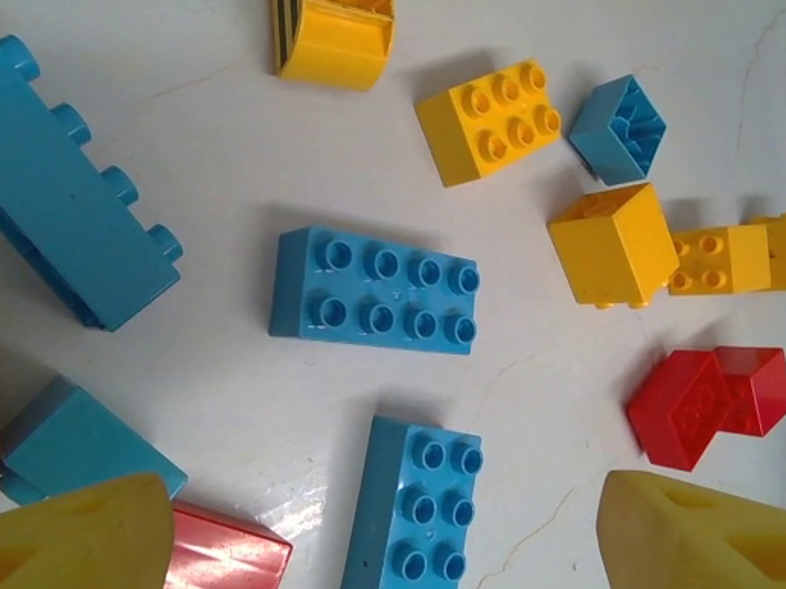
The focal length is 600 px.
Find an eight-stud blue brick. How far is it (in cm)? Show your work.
Location: (412, 548)
Endpoints: (352, 526), (465, 548)
Apparent size = sqrt((465 - 352)^2 + (548 - 526)^2) = 115 px
Physical size ≈ 3.7 cm
Depth = focal length * physical size / apparent size = 600 * 3.7 / 115 = 19.3 cm
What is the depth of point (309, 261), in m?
0.165
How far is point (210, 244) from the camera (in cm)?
16.9
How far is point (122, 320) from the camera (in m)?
0.126
